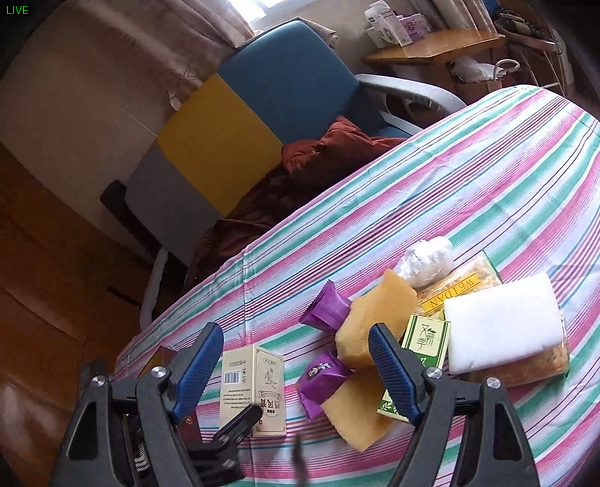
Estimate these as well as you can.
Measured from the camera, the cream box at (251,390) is 8 inches away.
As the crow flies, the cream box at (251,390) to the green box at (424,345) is 6 inches.
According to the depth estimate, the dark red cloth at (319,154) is 16 inches from the camera.
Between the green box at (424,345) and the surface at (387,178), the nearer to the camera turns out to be the green box at (424,345).
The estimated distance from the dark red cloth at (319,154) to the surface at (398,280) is 13 inches.
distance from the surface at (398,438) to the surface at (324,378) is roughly 3 inches
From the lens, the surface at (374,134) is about 29 inches away.
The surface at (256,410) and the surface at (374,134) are 35 inches apart.
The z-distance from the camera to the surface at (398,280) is 7 inches.
